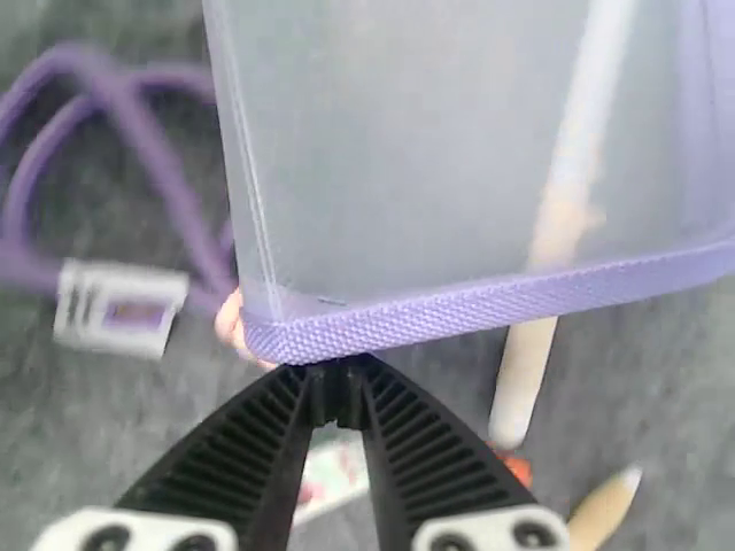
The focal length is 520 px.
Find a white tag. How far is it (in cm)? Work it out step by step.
Pixel: (118, 309)
Edge pixels: (58, 300), (173, 316)
Apparent size = √((173 - 58)² + (316 - 300)²) = 116 px
True size ≈ 3.1 cm
Depth = focal length × true size / apparent size = 520 × 3.1 / 116 = 13.9 cm
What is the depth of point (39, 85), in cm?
13.7
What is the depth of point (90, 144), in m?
0.140
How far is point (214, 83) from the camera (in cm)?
14.1
